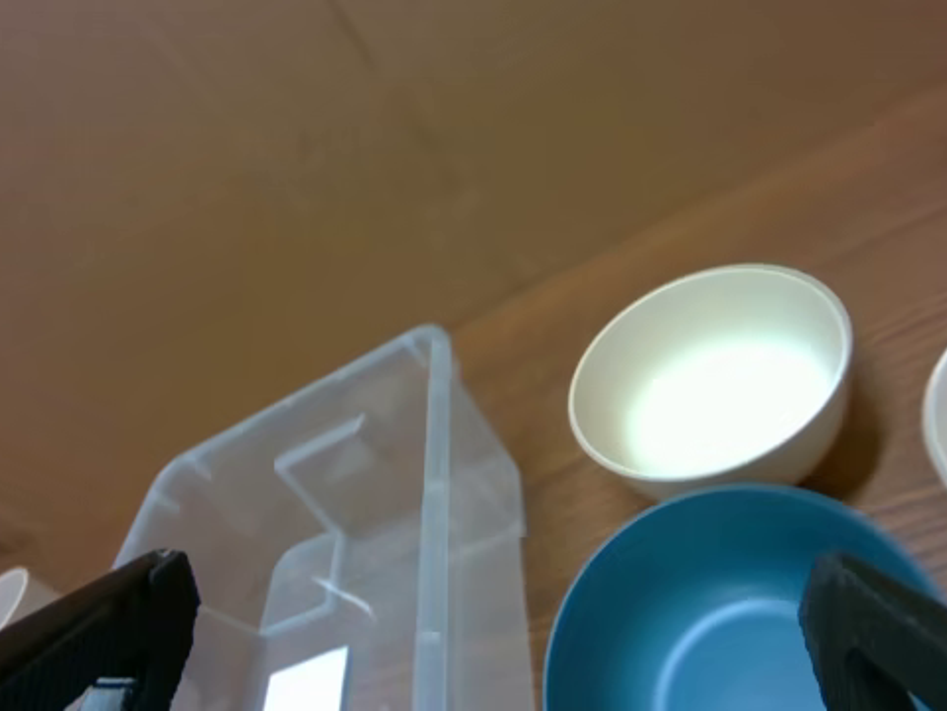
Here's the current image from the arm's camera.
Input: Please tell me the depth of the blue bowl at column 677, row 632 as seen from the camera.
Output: ~33.6 cm
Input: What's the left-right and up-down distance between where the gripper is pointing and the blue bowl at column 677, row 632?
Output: right 9.8 cm / down 20.2 cm
